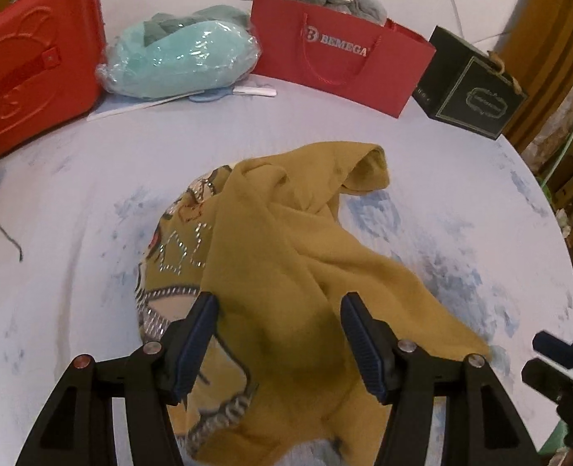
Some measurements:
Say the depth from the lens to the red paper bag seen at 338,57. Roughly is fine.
About 31 centimeters

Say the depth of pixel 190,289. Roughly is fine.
About 13 centimeters

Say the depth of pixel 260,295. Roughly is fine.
About 12 centimeters

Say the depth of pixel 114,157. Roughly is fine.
About 25 centimeters

